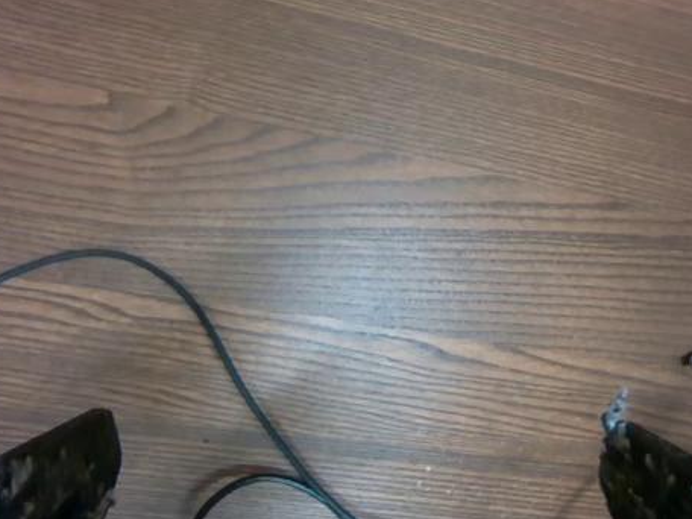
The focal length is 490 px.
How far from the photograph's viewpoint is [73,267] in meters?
0.295

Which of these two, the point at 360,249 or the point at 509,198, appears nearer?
the point at 360,249

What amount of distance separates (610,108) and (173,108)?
1.062 feet

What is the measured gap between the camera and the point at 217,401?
0.296 meters

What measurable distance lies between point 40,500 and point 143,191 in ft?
0.856

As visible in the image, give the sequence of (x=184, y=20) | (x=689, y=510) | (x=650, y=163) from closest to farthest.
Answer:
(x=689, y=510), (x=184, y=20), (x=650, y=163)

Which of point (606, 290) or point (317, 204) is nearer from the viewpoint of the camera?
point (317, 204)

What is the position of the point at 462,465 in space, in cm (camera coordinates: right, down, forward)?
(7.5, 13.3, 31.2)

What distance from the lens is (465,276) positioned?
334 mm

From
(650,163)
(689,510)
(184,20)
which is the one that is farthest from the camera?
(650,163)

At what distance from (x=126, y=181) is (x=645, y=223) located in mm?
368

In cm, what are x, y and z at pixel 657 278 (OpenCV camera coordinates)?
(23.5, 1.4, 35.9)

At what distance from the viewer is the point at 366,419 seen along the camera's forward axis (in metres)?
0.307

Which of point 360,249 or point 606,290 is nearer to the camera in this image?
point 360,249

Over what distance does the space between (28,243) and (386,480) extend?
0.839 ft

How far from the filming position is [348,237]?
32.5 centimetres

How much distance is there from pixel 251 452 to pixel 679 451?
0.848 ft

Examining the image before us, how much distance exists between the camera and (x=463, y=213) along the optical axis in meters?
0.342

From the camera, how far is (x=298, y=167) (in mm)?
327

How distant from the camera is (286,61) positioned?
339 mm

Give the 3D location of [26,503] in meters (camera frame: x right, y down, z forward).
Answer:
(-0.044, 0.034, 0.070)

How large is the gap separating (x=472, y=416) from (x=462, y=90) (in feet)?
0.755

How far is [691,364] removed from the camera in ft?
1.148
